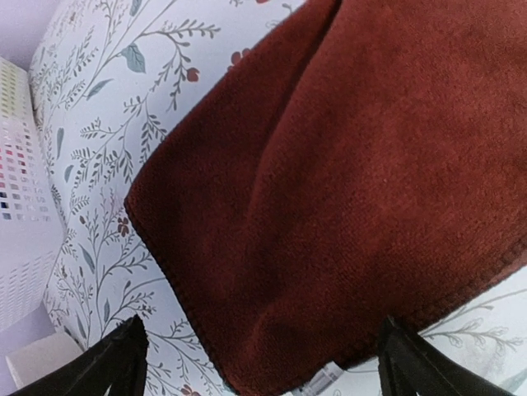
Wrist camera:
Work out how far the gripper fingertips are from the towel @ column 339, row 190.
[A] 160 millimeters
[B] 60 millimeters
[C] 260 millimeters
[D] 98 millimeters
[B] 60 millimeters
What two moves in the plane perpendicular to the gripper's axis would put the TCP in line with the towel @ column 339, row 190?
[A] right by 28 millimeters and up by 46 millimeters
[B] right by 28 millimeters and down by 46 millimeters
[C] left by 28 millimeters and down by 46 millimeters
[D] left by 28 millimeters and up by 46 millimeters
[A] right by 28 millimeters and up by 46 millimeters
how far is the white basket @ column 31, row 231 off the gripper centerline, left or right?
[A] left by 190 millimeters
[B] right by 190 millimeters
[A] left by 190 millimeters
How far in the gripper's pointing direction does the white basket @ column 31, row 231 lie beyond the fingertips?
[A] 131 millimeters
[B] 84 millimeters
[B] 84 millimeters
